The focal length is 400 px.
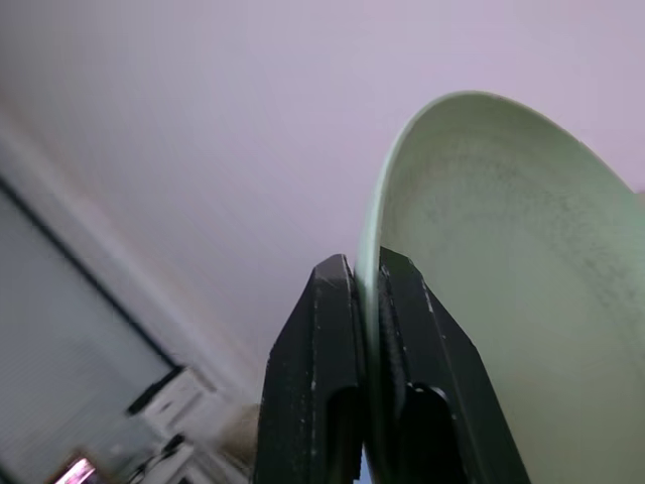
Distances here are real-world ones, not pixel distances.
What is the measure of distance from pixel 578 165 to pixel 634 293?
6.3 cm

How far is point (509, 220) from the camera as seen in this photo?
16.4 cm

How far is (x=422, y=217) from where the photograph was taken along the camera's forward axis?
131 millimetres

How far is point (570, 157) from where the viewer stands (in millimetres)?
180

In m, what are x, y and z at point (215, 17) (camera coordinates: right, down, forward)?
(-0.207, -0.456, 0.802)

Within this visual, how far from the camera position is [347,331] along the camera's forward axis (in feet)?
0.219

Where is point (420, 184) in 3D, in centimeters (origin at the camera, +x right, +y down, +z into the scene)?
(3.5, -1.9, 13.3)

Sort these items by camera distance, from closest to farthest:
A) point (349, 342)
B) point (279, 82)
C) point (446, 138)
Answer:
point (349, 342) < point (446, 138) < point (279, 82)

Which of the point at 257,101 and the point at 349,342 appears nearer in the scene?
the point at 349,342

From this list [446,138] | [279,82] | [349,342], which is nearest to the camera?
[349,342]

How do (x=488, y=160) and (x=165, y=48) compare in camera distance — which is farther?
(x=165, y=48)

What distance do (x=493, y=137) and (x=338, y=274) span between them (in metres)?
0.115

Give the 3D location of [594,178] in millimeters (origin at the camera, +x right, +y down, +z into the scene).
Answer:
(129, -29, 184)

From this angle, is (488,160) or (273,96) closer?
(488,160)

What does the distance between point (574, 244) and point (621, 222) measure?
0.088ft

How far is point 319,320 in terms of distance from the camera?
0.069 m

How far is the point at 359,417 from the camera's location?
0.061 metres

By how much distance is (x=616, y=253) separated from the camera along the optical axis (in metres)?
0.183

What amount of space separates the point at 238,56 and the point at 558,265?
0.802m

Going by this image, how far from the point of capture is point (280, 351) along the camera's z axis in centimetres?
6.6

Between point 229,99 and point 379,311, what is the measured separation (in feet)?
2.907

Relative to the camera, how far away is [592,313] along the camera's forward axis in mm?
171

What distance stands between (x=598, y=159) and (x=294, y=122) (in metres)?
0.704
